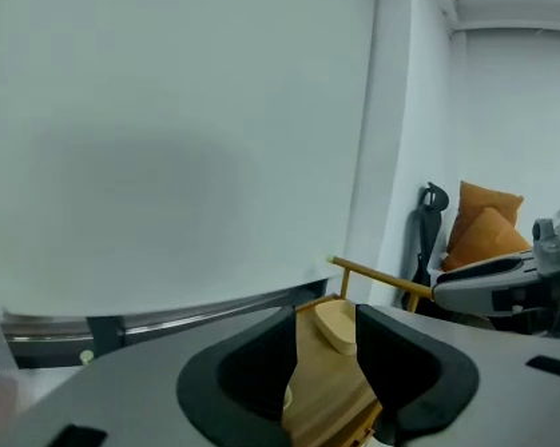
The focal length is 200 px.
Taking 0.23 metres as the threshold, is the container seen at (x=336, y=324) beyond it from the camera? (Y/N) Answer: Y.
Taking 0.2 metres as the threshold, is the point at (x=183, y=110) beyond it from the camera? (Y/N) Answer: Y.
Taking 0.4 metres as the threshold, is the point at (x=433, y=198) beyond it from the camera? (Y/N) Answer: Y.
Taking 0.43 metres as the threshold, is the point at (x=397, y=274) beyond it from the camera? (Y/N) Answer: Y.
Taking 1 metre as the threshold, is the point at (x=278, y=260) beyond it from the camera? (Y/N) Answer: N.
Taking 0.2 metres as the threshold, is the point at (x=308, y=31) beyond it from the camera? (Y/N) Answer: Y.
